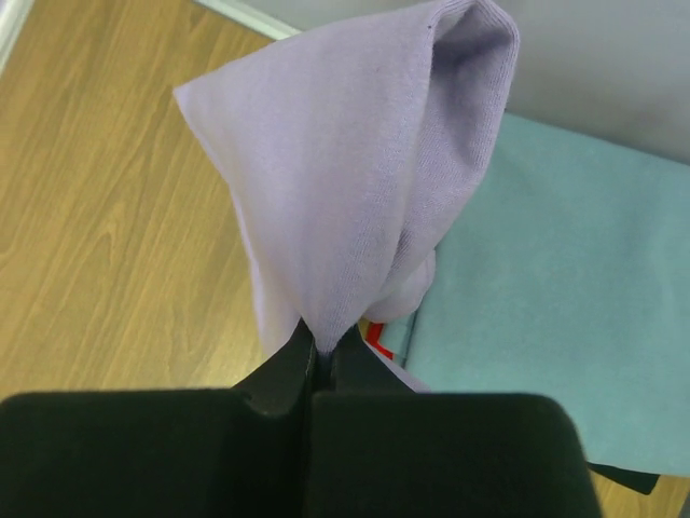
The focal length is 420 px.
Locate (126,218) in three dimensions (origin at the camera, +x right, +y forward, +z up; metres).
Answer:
(-0.188, 0.358, 0.036)

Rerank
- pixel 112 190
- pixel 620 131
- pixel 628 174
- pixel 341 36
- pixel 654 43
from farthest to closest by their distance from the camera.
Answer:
pixel 112 190
pixel 620 131
pixel 628 174
pixel 654 43
pixel 341 36

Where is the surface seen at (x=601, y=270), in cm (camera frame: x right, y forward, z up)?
(18.1, 30.1, -0.6)

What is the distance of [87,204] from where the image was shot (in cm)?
35.6

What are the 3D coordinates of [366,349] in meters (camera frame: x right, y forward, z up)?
(0.004, 0.105, -0.022)

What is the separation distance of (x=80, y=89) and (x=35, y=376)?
0.246 m

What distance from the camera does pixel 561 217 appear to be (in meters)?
0.304

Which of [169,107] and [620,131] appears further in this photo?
[169,107]

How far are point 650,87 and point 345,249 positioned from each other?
283mm

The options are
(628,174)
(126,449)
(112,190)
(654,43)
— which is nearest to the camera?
(126,449)

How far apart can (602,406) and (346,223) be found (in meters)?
0.276

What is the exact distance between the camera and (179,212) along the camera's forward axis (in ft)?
1.182

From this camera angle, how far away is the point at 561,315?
295 millimetres

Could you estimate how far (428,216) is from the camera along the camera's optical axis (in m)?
0.125

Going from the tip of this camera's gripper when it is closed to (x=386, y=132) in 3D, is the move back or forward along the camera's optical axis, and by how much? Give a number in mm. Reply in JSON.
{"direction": "back", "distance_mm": 43}

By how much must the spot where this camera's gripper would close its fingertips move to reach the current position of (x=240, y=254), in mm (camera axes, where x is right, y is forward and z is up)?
(-86, 214, 26)

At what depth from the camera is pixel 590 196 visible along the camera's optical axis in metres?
0.302

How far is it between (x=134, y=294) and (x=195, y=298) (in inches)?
2.05

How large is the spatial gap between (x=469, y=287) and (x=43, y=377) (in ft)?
1.173

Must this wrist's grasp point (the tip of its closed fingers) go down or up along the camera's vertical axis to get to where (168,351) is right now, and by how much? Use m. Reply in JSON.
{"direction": "down", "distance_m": 0.057}

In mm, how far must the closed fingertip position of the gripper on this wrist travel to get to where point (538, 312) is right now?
201

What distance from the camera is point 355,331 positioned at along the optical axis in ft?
0.391

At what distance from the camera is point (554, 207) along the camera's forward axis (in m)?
0.305

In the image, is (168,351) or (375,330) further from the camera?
(168,351)

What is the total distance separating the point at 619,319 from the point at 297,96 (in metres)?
0.283

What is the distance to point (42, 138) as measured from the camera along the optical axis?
1.160 feet
